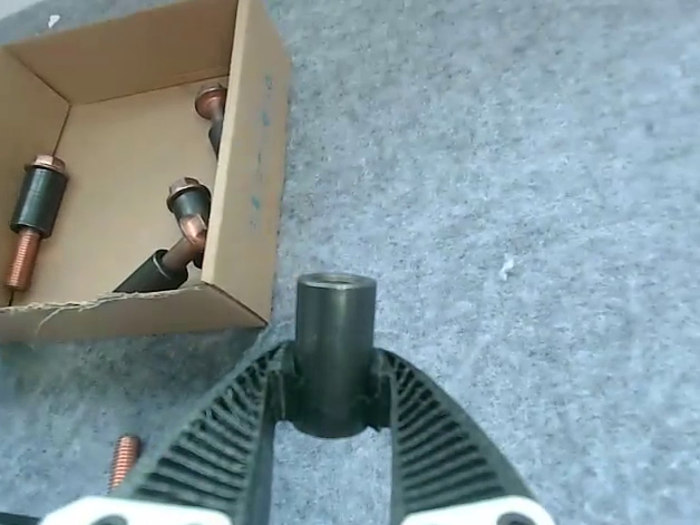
The range offset of the point at 497,126 beyond the point at 435,460 is 13.9 cm.
In this photo, of the point at 261,377 and the point at 596,477, the one closer to the camera is the point at 261,377.
The camera is separated from the black sleeve at 334,313 by 11.2 cm.
The depth of the point at 613,153 is 20.5 cm.
